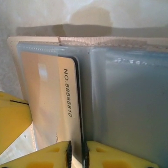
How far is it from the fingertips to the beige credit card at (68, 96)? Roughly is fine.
3cm
